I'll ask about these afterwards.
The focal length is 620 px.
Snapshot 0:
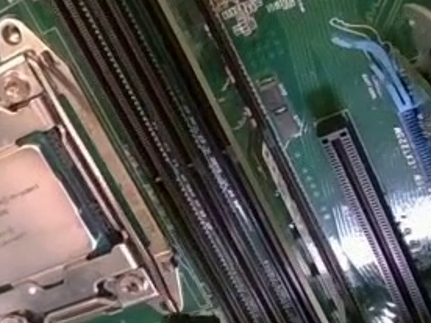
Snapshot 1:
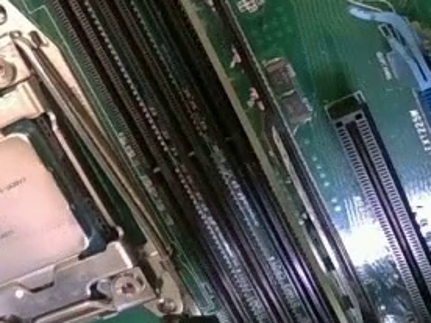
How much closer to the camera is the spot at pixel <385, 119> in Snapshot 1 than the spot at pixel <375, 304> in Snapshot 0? 0.030m
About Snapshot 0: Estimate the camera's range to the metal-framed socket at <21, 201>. Approximately 0.176m
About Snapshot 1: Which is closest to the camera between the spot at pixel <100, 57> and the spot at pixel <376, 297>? The spot at pixel <100, 57>
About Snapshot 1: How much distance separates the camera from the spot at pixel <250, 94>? Approximately 0.154m
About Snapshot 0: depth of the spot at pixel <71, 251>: Approximately 0.183m
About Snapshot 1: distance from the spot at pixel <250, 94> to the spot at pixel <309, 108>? Approximately 0.015m
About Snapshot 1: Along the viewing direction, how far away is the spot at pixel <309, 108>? Approximately 0.157m
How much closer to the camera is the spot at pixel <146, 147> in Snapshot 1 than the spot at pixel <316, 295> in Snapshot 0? 0.025m
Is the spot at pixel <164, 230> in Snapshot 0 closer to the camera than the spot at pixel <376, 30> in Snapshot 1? No
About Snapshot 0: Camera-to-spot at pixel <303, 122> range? Approximately 0.168m
